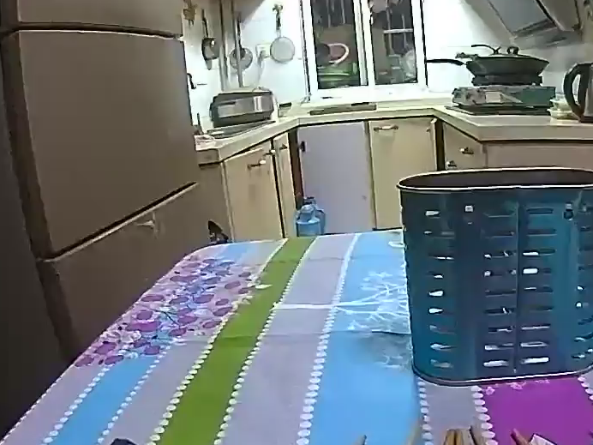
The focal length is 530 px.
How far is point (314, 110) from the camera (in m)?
3.01
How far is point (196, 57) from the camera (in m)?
2.65
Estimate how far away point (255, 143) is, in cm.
193.3
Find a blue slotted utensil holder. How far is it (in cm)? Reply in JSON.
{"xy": [505, 252], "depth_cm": 33.1}
